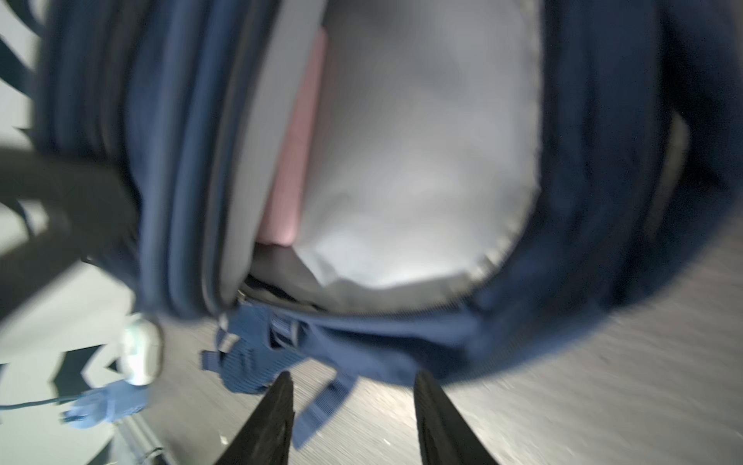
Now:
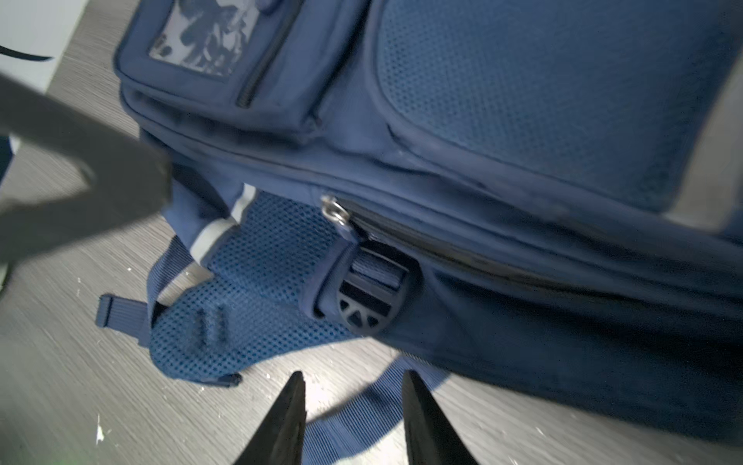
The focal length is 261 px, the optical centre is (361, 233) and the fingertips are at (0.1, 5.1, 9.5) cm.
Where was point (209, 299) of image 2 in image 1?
[243, 347]
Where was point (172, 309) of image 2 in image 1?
[228, 354]
